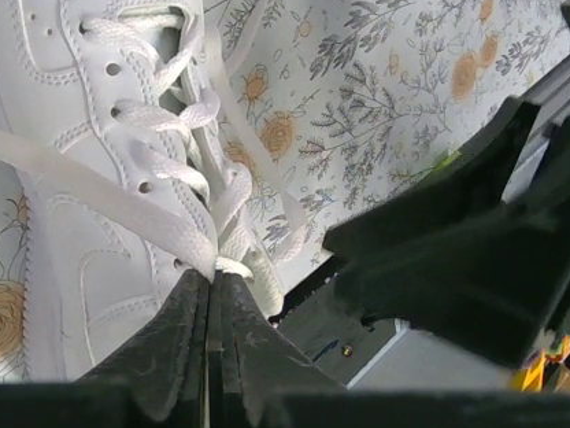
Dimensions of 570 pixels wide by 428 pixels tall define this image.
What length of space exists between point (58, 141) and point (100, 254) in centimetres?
4.0

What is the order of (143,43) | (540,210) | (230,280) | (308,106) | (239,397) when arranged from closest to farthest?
1. (239,397)
2. (230,280)
3. (143,43)
4. (540,210)
5. (308,106)

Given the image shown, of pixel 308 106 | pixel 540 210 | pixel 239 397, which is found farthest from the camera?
pixel 308 106

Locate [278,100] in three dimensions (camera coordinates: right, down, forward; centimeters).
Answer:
(-0.4, -6.6, 34.8)

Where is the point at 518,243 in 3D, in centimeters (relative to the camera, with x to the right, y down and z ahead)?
(8.8, 1.1, 23.5)

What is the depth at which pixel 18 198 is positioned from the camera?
0.24 m

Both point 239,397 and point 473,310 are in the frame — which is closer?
point 239,397

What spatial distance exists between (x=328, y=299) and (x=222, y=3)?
0.24 metres

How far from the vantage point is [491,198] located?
0.30m

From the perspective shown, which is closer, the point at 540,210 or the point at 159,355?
the point at 159,355

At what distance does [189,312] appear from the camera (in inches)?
4.23

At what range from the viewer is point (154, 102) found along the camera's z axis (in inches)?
7.34

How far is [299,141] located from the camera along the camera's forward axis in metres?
0.37

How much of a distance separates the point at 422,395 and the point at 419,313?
222 mm

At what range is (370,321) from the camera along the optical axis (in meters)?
0.47

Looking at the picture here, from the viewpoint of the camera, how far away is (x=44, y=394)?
0.03 metres

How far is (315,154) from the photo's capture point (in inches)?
15.34

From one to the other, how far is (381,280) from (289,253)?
0.15 metres

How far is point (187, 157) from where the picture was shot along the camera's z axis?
0.19 meters

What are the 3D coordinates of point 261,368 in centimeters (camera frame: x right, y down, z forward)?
(-0.4, 2.2, 8.4)

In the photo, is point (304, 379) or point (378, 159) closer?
point (304, 379)

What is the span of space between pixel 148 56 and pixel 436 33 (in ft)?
1.05
